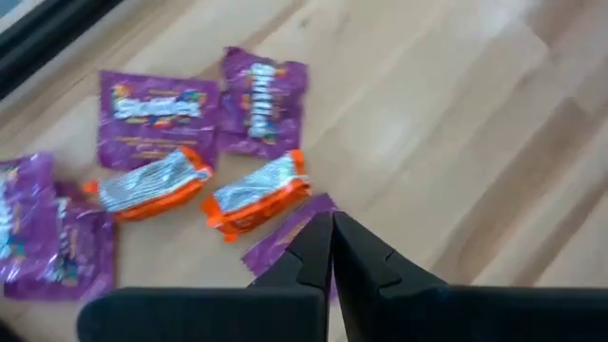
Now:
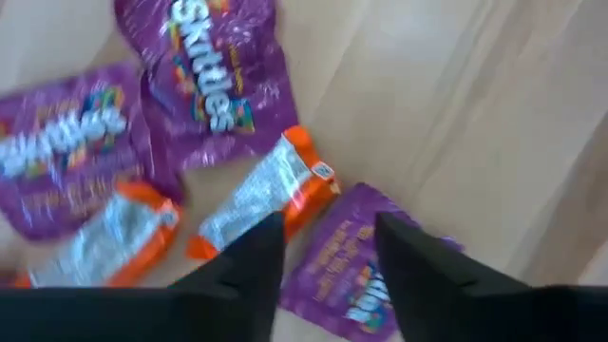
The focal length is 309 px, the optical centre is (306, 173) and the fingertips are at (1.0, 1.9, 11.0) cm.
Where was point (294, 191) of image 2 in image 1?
[286, 183]
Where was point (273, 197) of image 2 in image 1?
[272, 183]
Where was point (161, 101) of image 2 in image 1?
[227, 108]
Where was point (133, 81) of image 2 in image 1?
[216, 92]
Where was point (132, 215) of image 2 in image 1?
[180, 168]
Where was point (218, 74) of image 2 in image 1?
[266, 105]
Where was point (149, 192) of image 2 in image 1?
[197, 157]
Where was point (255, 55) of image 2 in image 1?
[288, 103]
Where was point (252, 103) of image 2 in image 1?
[278, 128]
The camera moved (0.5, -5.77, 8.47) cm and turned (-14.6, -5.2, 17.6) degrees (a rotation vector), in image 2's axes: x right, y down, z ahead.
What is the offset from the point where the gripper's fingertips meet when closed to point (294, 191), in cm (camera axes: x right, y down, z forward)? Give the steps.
Match in image 1: (286, 183)
Lens distortion: small
Corrected for the turn = (286, 183) rotated by (14.6, 5.2, -17.6) degrees = (305, 106)
Disparity in y = 106 - 191 = -85 px
Pixels from centre = 106 - 173 = -67 px
Depth = (focal length · move down - pixels from centre · move ahead) / disparity = (309 · (-5.77) - (-67) · 8.47) / (-85) = (-1782.93 - (-567.49)) / (-85) = -1215.44 / (-85) = 14.3 cm
Right of the camera = (x - centre x) · depth / focal length = (294 - 306) · 14.3 / 309 = -0.6 cm
Down from the camera = (y - centre y) · depth / focal length = (191 - 173) · 14.3 / 309 = 0.8 cm
Offset = (right, down, depth) - fingertips = (-0.6, 0.8, 14.3) - (1.0, 1.9, 11.0) = (-1.6, -1.1, 3.3) cm
Between the fingers? no
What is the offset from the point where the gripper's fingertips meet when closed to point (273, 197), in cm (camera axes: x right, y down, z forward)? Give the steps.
Match in image 1: (272, 183)
Lens distortion: small
Corrected for the turn = (272, 183) rotated by (14.6, 5.2, -17.6) degrees = (292, 110)
Disparity in y = 110 - 197 = -87 px
Pixels from centre = 110 - 173 = -63 px
Depth = (focal length · move down - pixels from centre · move ahead) / disparity = (309 · (-5.77) - (-63) · 8.47) / (-87) = (-1782.93 - (-533.61)) / (-87) = -1249.32 / (-87) = 14.4 cm
Right of the camera = (x - centre x) · depth / focal length = (273 - 306) · 14.4 / 309 = -1.5 cm
Down from the camera = (y - centre y) · depth / focal length = (197 - 173) · 14.4 / 309 = 1.1 cm
Offset = (right, down, depth) - fingertips = (-1.5, 1.1, 14.4) - (1.0, 1.9, 11.0) = (-2.5, -0.8, 3.4) cm
Between the fingers? no
